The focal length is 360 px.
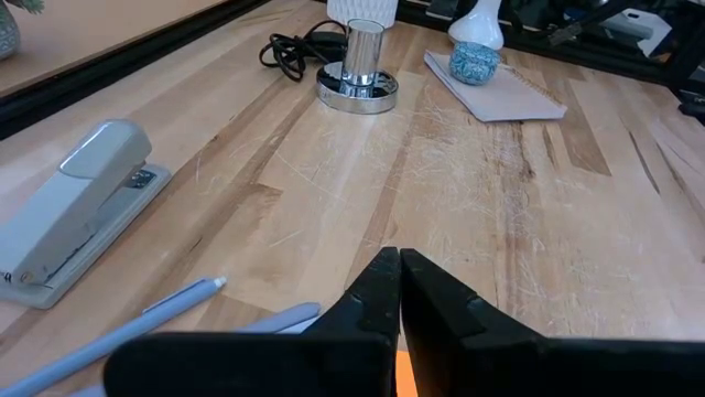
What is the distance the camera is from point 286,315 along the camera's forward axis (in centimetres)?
20.8

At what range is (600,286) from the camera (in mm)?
266

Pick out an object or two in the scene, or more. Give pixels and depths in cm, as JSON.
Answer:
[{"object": "grey stapler", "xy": [78, 204], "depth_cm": 20.6}]

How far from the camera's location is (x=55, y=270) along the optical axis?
0.663 ft

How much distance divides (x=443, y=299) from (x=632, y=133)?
53.4cm

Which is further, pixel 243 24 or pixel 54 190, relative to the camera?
pixel 243 24

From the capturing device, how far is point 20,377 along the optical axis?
172mm

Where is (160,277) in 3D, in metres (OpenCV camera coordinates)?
(-0.122, 0.047, 0.220)

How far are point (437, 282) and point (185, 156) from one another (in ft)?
0.94

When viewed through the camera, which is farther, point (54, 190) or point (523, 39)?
point (523, 39)

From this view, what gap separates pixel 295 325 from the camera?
20.4cm

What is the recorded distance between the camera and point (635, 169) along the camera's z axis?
398mm

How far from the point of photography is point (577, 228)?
1.016 feet

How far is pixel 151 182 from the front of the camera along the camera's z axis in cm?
26.6

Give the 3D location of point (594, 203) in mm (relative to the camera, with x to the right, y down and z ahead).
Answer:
(229, 2, 340)

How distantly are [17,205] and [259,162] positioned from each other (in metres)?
0.17

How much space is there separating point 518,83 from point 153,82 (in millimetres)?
486

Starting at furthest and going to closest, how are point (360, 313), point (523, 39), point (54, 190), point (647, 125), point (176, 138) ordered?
point (523, 39) > point (647, 125) > point (176, 138) > point (54, 190) > point (360, 313)
